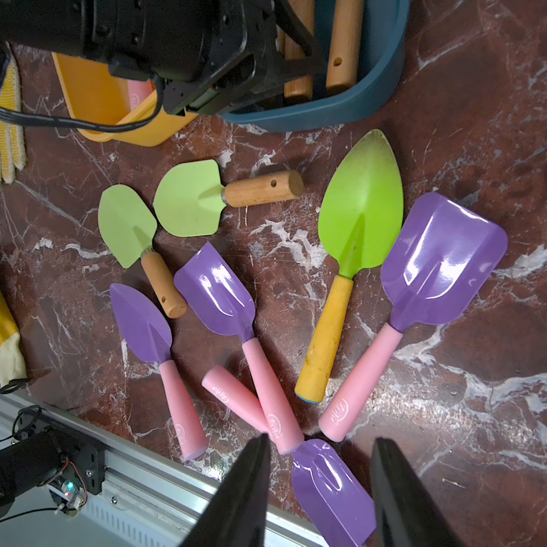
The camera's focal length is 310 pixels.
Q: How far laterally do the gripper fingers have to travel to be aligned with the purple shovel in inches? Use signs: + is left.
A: -3.5
